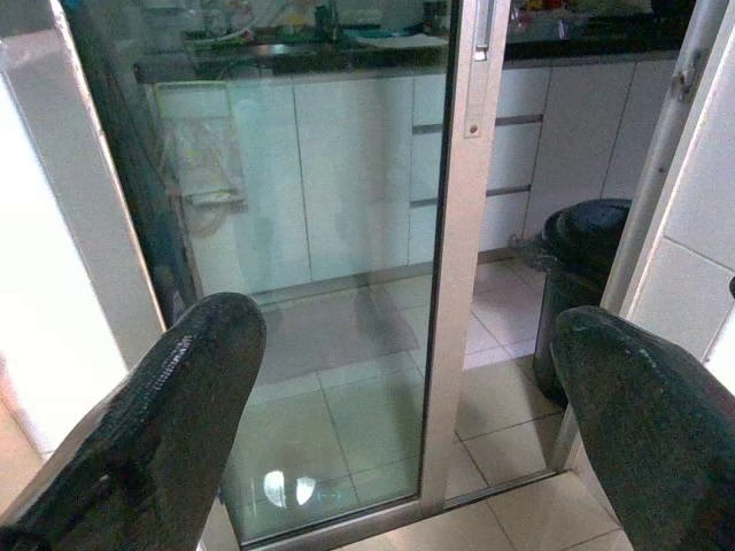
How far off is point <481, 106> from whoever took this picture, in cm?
53.7 centimetres
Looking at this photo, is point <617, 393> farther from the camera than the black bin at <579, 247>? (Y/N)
N
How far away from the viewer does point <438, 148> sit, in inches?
22.6 inches
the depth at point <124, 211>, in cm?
42.8 centimetres
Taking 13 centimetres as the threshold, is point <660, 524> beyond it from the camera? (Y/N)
N
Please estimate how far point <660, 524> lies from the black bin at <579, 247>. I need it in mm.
1004 millimetres
